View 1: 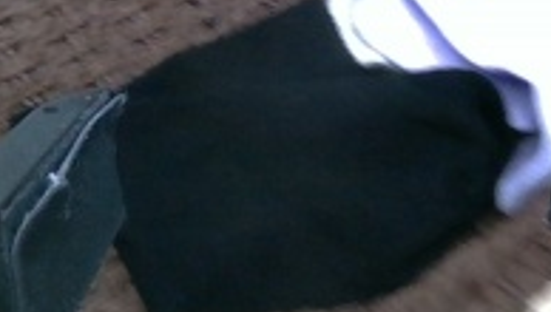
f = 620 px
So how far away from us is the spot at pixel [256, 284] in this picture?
21 cm, roughly.
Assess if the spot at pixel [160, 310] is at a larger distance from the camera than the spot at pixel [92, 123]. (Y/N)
Y
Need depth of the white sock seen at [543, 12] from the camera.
It's 21 cm away.
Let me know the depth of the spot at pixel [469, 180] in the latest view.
Maybe 21 cm.
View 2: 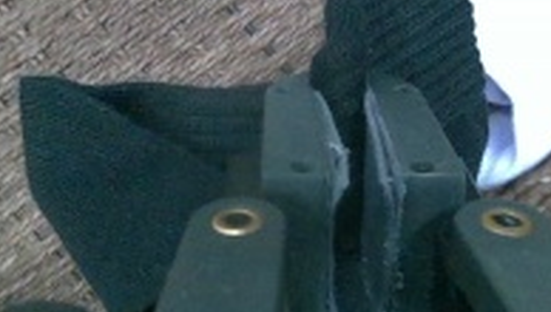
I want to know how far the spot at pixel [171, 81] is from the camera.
Its depth is about 25 cm.
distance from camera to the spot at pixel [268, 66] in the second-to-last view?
Maybe 23 cm.
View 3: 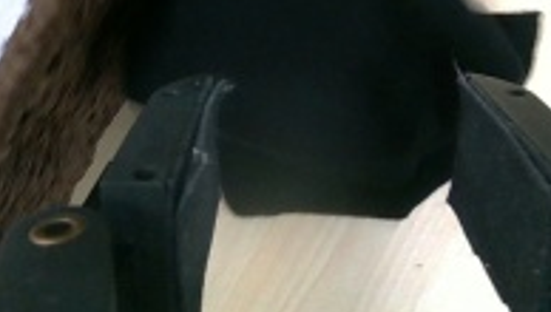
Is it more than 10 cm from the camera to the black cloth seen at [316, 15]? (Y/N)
Y
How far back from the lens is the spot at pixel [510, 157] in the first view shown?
21 cm or so.
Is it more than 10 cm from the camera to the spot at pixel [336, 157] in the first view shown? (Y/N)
Y
